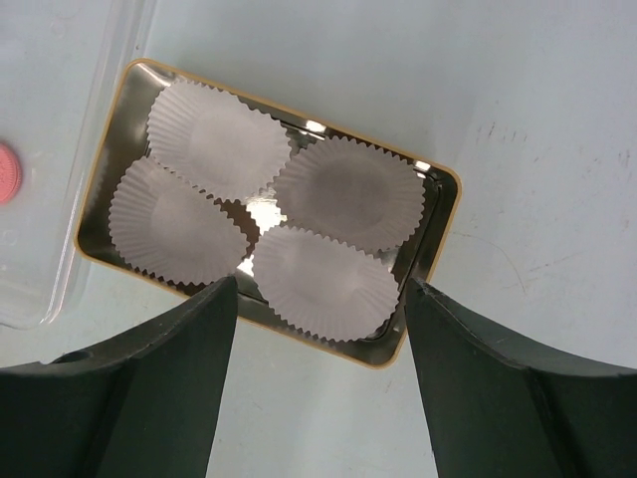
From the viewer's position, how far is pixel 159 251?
0.236 meters

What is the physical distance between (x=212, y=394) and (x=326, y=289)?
0.122m

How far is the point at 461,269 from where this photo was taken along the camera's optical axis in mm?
250

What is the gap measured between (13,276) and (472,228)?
31.5 cm

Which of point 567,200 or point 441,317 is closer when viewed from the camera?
point 441,317

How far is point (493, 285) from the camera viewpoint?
249 millimetres

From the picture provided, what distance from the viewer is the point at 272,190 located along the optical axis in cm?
22.8

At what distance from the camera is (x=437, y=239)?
216 mm

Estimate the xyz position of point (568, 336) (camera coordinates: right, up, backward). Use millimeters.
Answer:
(159, -61, -249)

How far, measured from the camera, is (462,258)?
0.249 m

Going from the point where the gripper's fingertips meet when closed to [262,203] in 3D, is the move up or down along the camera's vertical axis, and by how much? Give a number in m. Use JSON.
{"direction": "up", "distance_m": 0.039}

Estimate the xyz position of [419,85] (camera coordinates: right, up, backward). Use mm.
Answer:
(60, 97, -241)

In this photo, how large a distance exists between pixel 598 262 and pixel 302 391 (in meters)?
0.210

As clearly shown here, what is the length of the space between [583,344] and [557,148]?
0.126 metres

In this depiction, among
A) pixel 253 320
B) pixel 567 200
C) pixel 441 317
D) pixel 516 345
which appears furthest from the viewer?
pixel 567 200

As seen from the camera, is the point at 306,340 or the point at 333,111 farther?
the point at 333,111

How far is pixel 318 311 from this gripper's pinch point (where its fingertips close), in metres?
0.083

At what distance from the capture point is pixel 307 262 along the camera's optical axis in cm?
23.0

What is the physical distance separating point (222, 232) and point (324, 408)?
0.452ft

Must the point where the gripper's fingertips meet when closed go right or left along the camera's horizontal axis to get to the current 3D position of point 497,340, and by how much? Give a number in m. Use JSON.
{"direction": "right", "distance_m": 0.040}

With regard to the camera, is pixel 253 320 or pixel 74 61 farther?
pixel 74 61

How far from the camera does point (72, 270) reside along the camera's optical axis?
26.7cm

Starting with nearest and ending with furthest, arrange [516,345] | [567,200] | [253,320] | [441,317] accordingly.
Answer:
[516,345] → [441,317] → [253,320] → [567,200]

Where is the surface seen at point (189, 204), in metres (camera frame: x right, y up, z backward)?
(-0.080, 0.022, -0.234)

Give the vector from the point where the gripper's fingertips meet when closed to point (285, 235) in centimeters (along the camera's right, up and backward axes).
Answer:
(-2.1, 2.0, -7.9)

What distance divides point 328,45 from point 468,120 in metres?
0.099

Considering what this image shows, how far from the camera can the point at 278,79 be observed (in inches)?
9.72
